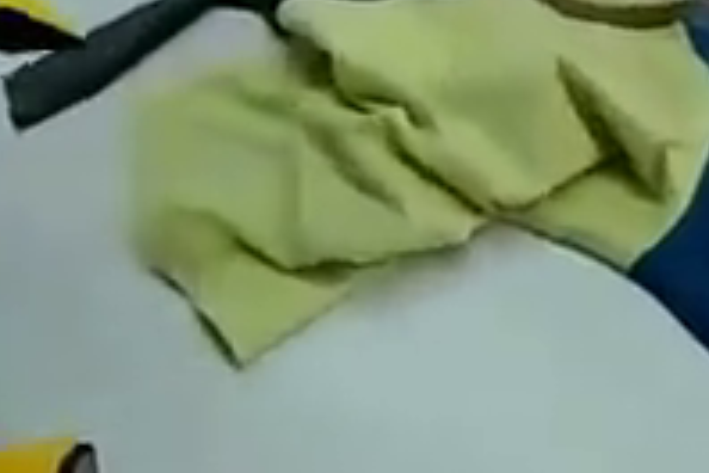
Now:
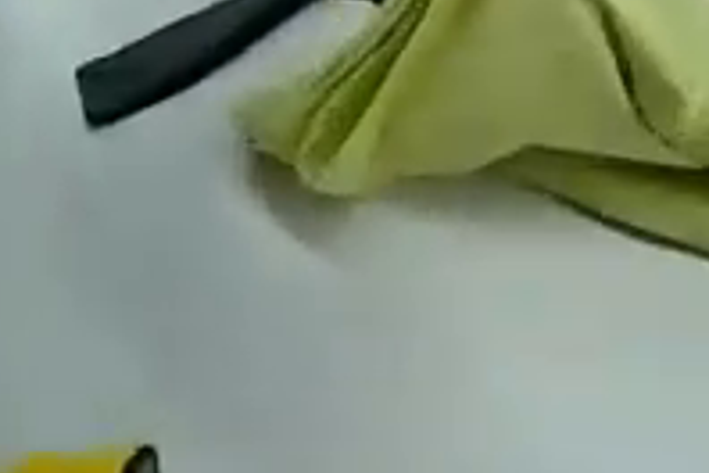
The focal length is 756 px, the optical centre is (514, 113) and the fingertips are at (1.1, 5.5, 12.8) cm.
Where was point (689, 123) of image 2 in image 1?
[497, 117]
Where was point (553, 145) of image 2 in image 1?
[389, 139]
